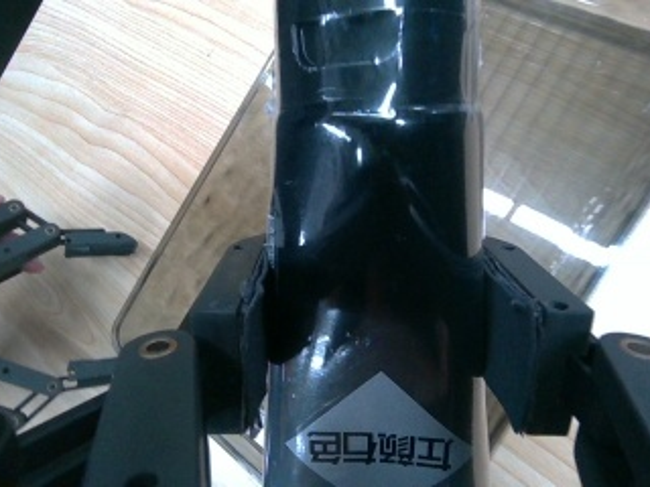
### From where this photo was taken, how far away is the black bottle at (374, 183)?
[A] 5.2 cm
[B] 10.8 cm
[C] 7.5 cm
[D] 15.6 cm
C

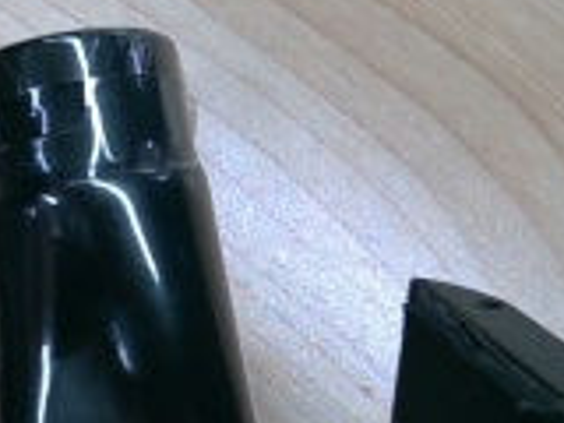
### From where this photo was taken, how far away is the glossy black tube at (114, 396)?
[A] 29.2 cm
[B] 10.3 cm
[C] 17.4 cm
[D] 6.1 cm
B

